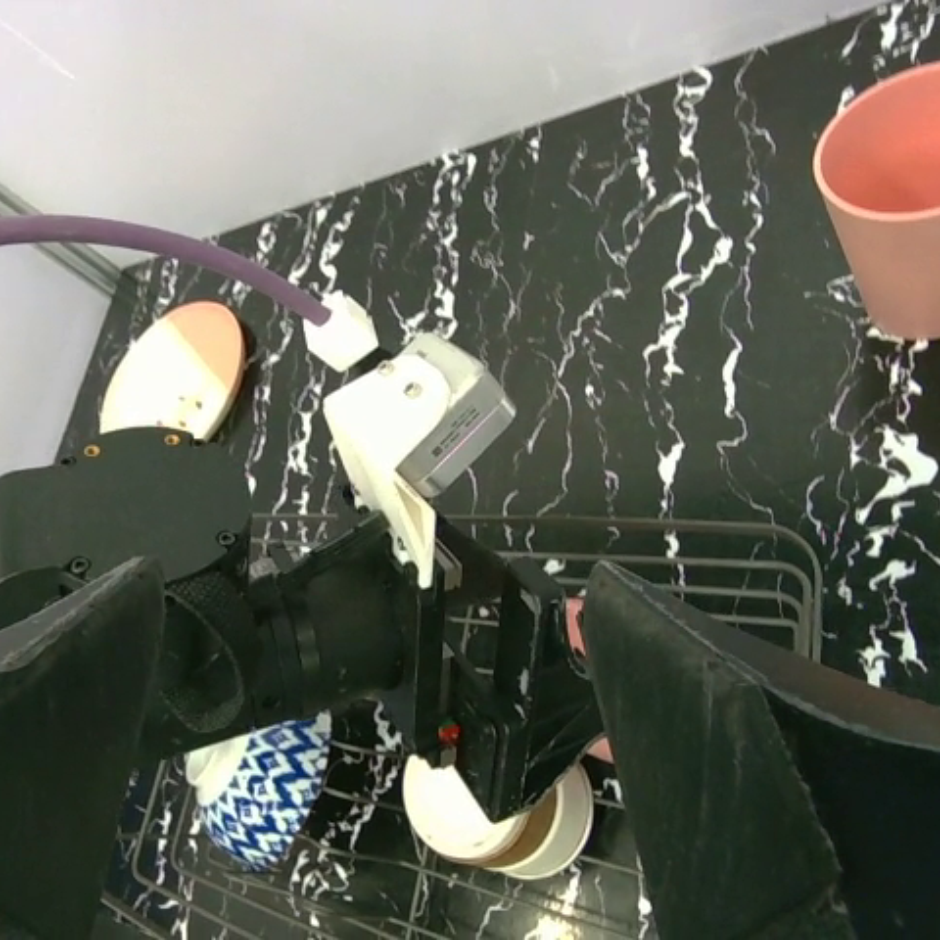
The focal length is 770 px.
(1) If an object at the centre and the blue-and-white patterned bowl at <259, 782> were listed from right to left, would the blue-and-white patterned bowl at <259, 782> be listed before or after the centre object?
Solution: after
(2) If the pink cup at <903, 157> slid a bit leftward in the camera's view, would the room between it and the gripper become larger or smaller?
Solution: smaller
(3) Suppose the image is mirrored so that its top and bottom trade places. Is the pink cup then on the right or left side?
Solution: right
